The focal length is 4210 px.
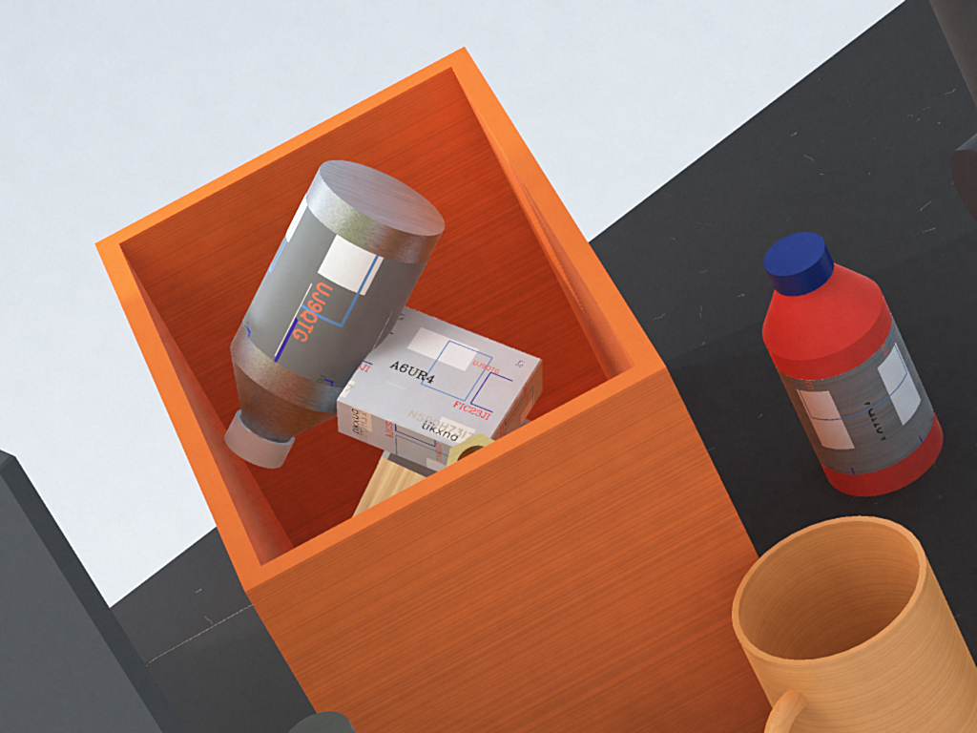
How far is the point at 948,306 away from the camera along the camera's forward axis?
2.078m

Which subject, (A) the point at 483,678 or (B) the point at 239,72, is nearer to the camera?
(A) the point at 483,678

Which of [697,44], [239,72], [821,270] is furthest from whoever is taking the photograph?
[239,72]

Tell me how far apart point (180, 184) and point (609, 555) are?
2.271 metres

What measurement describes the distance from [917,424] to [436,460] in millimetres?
241

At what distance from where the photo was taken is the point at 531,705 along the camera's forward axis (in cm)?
183.6

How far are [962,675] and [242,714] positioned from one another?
0.405 metres

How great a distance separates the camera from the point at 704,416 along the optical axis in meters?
2.088

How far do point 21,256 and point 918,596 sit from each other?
238.1 centimetres

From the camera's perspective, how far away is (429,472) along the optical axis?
1.938 m

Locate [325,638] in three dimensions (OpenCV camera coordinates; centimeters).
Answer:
(-6.9, 11.6, 178.5)

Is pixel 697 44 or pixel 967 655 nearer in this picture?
pixel 967 655

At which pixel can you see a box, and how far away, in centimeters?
(437, 390), 190.3 centimeters

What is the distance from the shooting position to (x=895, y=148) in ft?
7.189

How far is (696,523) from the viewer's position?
5.941ft

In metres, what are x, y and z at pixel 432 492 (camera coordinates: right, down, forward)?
(-0.023, 0.053, 1.761)

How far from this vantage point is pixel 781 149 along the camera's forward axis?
7.314 ft

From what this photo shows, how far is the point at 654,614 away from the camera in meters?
1.830
